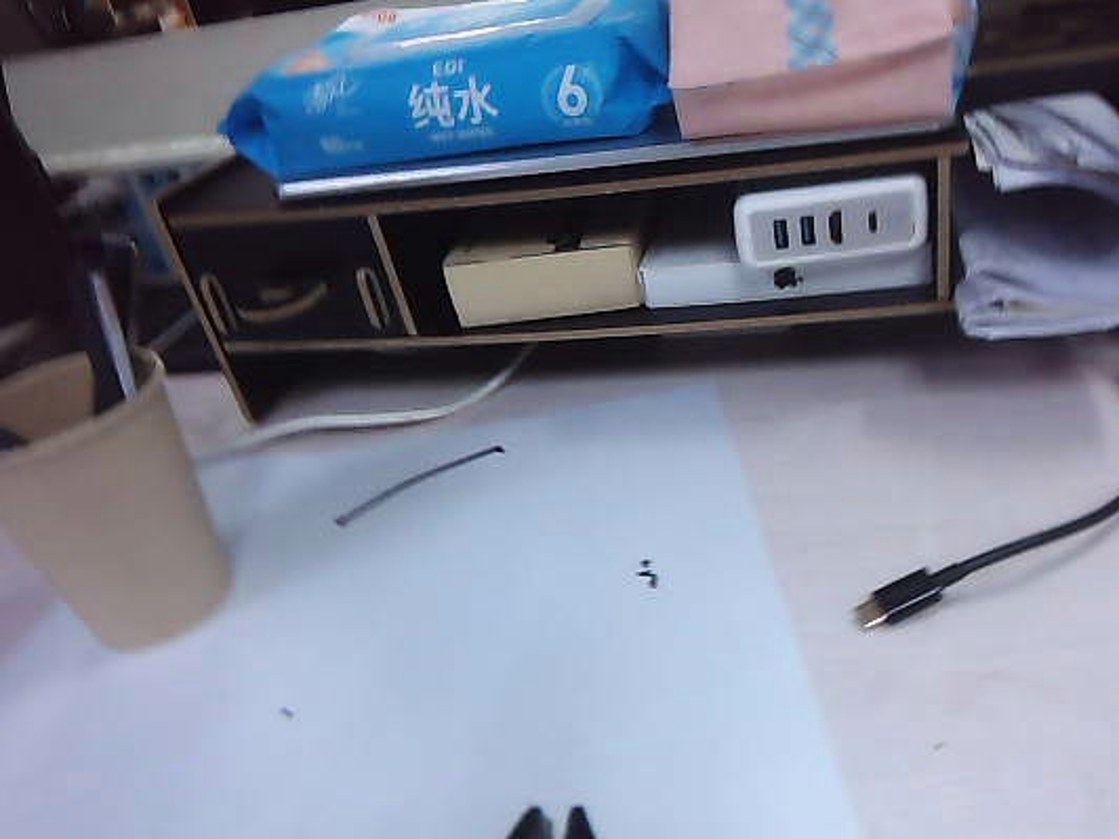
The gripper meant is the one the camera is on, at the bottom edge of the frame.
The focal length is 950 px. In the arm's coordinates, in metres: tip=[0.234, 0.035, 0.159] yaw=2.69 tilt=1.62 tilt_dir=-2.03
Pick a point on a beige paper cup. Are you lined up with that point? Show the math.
Beige paper cup: at (99, 499)
Where the gripper would land, going straight down: below the picture
Error right in the picture: about -0.195 m
Error up in the picture: about 0.207 m
Picture right, in the arm's axes = (cos(yaw), sin(yaw)) = (cos(2.69), sin(2.69)) = (-0.900, 0.436)
Picture up, in the arm's axes = (-sin(yaw), cos(yaw)) = (-0.436, -0.900)
Move = error right * picture right + error up * picture up = -0.195 * (-0.900, 0.436) + 0.207 * (-0.436, -0.900) = (0.085, -0.271) m
Target = tip + move = (0.234, 0.035) + (0.085, -0.271) = (0.319, -0.236) m
Length of the move = sqrt(0.085^2 + (-0.271)^2) = 0.284 m
Lined up (within 0.02 m)? 0.284 >= 0.02, so no
